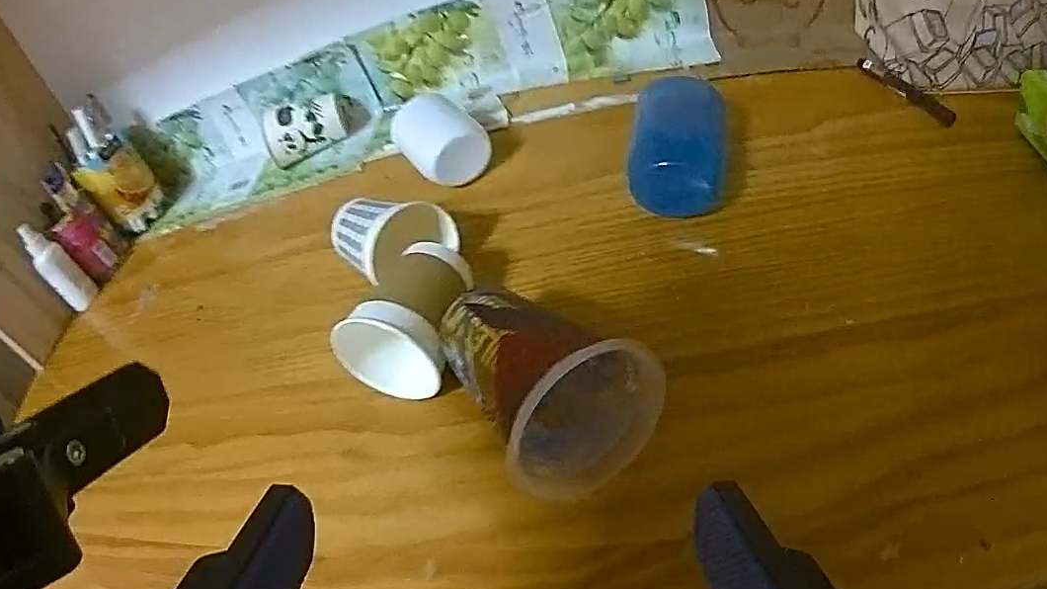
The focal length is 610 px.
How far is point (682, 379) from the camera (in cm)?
33.3
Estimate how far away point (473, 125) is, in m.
0.483
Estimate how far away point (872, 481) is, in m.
0.260
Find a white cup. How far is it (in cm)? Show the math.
Position in the image: (439, 137)
Opposite edges: (414, 166), (467, 113)
Size in pixels = √((467 - 414)² + (166 - 113)²) = 75 px
True size ≈ 6.3 cm
Distance = focal length · true size / size in pixels = 610 · 6.3 / 75 = 51.2 cm
